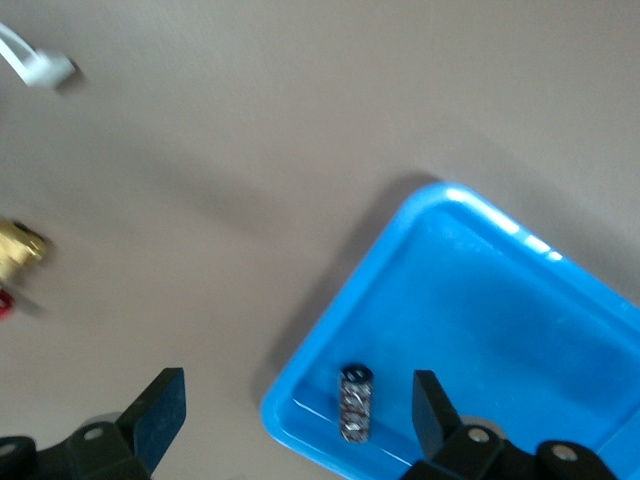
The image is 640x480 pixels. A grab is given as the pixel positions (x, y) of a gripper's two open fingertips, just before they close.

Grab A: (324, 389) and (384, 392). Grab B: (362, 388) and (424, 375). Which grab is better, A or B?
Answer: A

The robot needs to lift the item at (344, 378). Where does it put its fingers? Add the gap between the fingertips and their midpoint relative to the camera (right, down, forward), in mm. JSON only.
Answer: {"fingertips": [[326, 397], [381, 398]], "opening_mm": 50, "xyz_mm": [28, 138, 348]}

